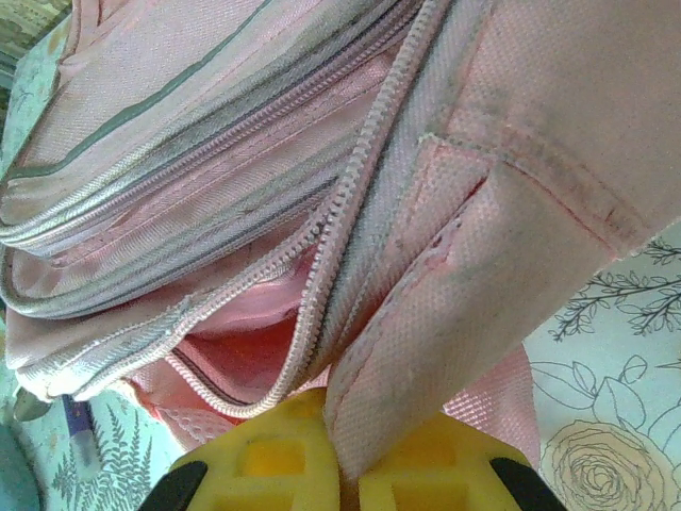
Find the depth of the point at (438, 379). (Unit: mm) The point at (438, 379) sits about 69 millimeters away.
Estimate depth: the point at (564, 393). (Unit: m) Estimated at 0.155 meters.
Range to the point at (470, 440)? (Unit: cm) Estimated at 6.8 centimeters.
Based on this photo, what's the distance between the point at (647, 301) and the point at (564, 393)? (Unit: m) Somewhere around 0.044 meters.
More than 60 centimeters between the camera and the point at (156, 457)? No.
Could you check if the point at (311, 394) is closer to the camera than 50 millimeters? No.
